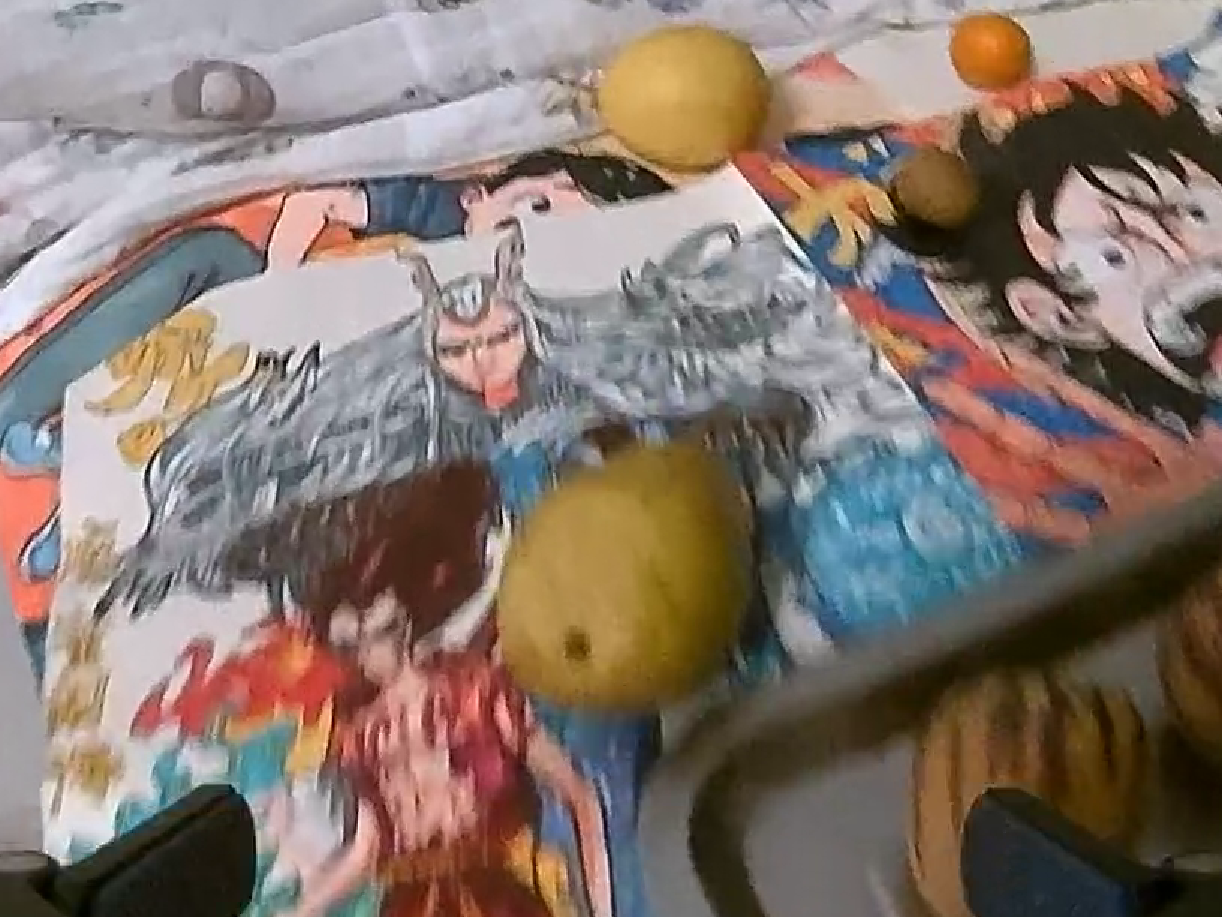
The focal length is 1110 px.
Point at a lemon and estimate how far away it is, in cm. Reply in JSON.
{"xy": [686, 99], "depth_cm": 37.9}
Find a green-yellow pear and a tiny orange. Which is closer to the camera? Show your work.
Green-yellow pear: at (623, 576), depth: about 22.6 cm
Tiny orange: at (990, 51), depth: about 40.9 cm
Compare the depths: 22.6 < 40.9
Closer to the camera: green-yellow pear
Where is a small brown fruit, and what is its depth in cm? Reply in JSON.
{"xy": [938, 186], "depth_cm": 35.2}
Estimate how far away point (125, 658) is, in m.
0.272
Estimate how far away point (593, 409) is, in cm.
32.9
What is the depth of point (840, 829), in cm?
23.1
